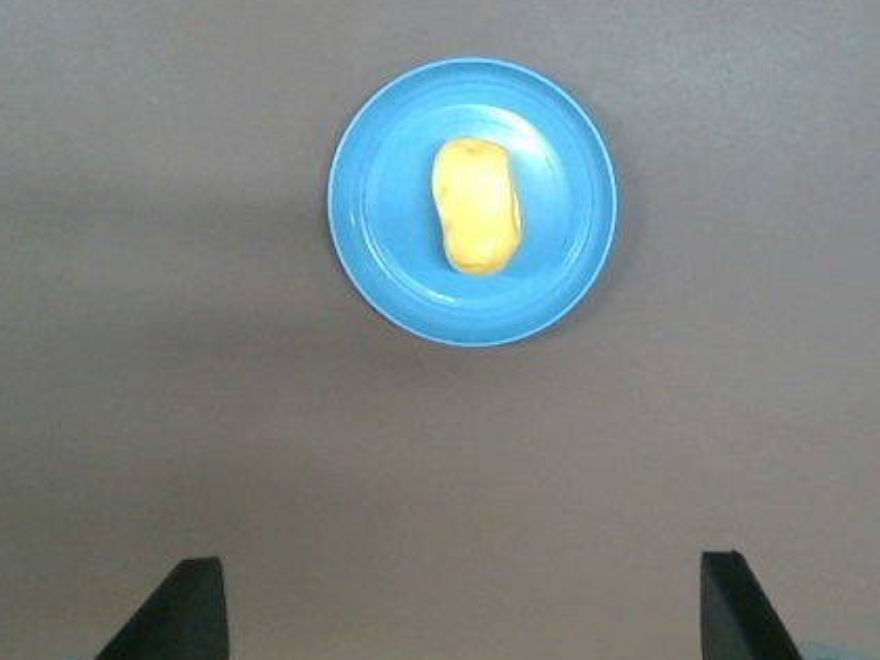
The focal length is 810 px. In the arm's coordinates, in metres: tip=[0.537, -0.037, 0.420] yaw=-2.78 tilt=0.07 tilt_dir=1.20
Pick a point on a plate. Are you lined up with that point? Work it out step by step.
Plate: pixel (500, 103)
Where the gripper would land: (522, 263)
Offset right in the picture ≈ -0.013 m
Offset up in the picture ≈ 0.110 m
Picture right, in the arm's axes = (cos(yaw), sin(yaw)) = (cos(-2.78), sin(-2.78)) = (-0.935, -0.354)
Picture up, in the arm's axes = (-sin(yaw), cos(yaw)) = (0.354, -0.935)
Move = offset right * picture right + offset up * picture up = -0.013 * (-0.935, -0.354) + 0.110 * (0.354, -0.935) = (0.051, -0.098) m
Target = tip + move = (0.537, -0.037) + (0.051, -0.098) = (0.588, -0.135) m
Length of the move = sqrt(0.051^2 + (-0.098)^2) = 0.110 m
Lined up (within 0.02 m)? 0.110 >= 0.02, so no
